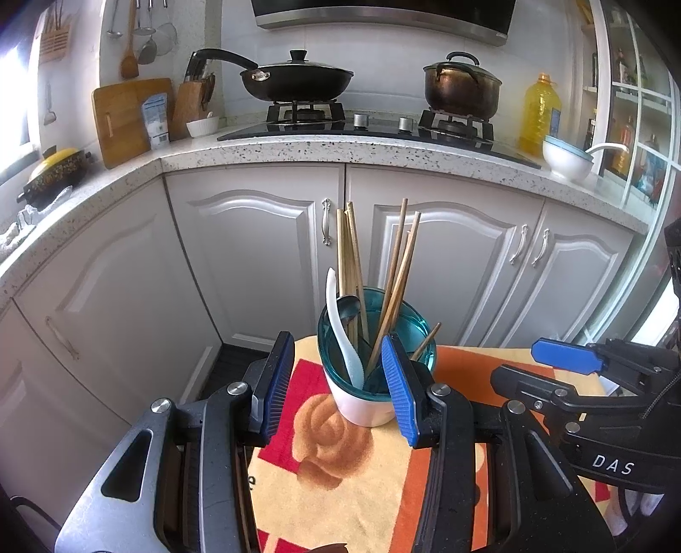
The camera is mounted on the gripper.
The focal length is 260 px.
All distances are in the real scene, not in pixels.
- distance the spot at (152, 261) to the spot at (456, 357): 0.686 metres
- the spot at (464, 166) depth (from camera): 0.404 metres
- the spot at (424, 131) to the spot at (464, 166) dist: 0.271 metres
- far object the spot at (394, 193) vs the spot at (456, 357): The spot at (394, 193)
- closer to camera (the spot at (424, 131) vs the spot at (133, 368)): The spot at (133, 368)
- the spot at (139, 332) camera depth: 0.496 metres
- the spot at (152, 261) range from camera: 0.533 metres
